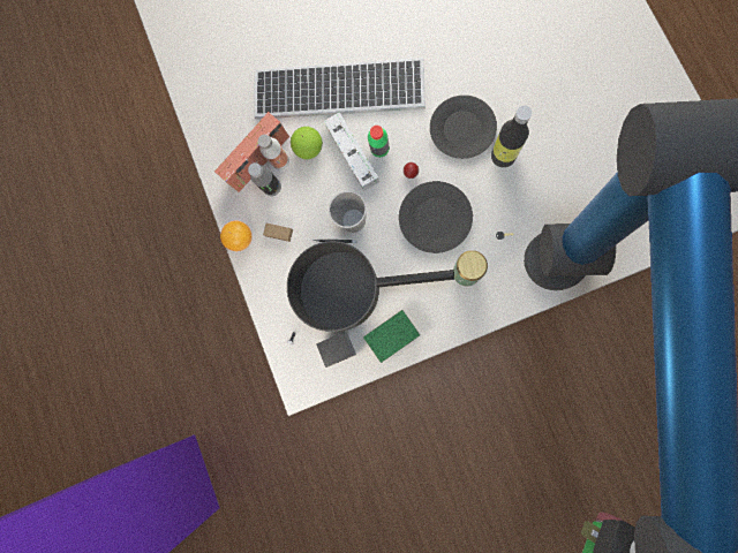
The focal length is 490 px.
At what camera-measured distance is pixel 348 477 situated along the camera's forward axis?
78.01 inches

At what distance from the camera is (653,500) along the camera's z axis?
1.859 meters

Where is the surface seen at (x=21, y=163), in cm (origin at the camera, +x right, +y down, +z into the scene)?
(-164.2, -53.7, 230.2)

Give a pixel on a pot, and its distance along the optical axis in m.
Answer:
[341,286], 1.176 m

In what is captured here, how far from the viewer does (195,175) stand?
2206 millimetres

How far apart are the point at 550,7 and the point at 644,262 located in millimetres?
667

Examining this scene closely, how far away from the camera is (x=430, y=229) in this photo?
1170 millimetres

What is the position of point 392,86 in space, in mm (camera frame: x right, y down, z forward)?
(59, -471, 1209)

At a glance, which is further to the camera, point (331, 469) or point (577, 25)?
point (331, 469)

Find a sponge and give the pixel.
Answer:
(391, 335)

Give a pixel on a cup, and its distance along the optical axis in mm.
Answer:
(348,211), 1196 mm

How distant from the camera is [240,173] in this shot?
46.20 inches

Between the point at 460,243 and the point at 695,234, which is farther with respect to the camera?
the point at 460,243

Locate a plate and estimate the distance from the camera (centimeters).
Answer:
(435,217), 117.3 centimeters

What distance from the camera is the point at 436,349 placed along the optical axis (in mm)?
1139

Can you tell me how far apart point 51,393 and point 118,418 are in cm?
33.6

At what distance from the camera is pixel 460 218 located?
1.162 metres

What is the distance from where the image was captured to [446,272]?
3.336 ft

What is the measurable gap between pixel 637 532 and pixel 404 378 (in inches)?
53.87

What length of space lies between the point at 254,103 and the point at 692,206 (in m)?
1.028

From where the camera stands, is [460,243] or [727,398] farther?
[460,243]
